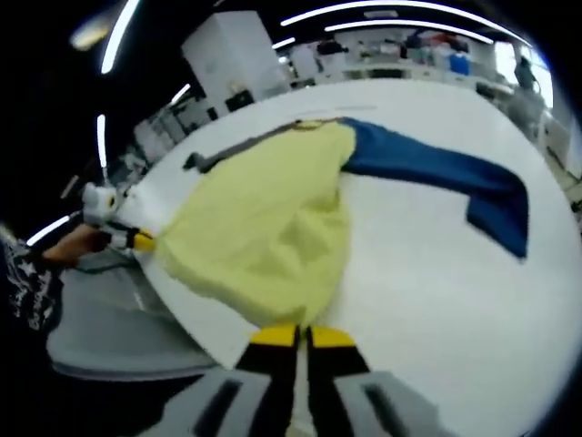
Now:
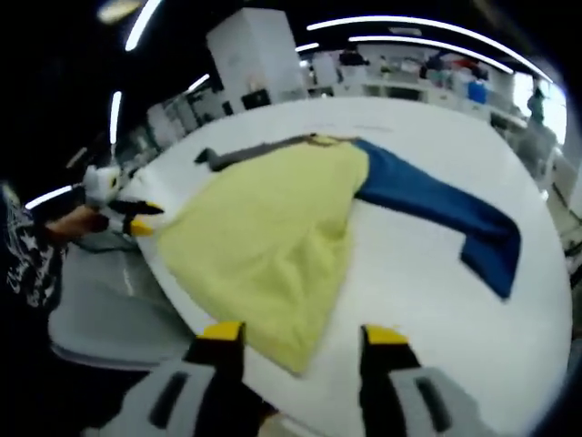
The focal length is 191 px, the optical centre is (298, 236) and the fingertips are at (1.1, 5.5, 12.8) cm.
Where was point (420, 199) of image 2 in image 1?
[414, 166]
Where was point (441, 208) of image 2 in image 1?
[437, 171]
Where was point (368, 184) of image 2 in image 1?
[356, 157]
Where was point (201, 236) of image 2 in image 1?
[194, 236]
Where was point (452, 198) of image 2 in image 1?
[447, 160]
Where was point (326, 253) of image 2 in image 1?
[321, 229]
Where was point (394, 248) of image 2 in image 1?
[392, 217]
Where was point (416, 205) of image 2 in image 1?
[411, 171]
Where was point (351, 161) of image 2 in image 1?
[337, 139]
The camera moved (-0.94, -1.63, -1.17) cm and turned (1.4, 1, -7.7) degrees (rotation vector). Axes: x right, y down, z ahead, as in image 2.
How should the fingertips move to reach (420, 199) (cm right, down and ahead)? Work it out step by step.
Match in image 1: (414, 166)
Lens distortion: too large to triangulate
Estimated depth: about 21.3 cm
Right of the camera: about 16.2 cm
Down from the camera: about -4.9 cm
Offset = (right, down, depth) - fingertips = (16.2, -4.9, 21.3) - (1.1, 5.5, 12.8) = (15.1, -10.4, 8.5) cm
Is that point where the fingertips would close? no
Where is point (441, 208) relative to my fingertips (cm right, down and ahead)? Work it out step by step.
Match in image 1: (437, 171)
Lens distortion: too large to triangulate
Estimated depth: about 19.4 cm
Right of the camera: about 18.4 cm
Down from the camera: about -3.7 cm
Offset = (right, down, depth) - fingertips = (18.4, -3.7, 19.4) - (1.1, 5.5, 12.8) = (17.3, -9.2, 6.6) cm
Is that point where the fingertips would close? no
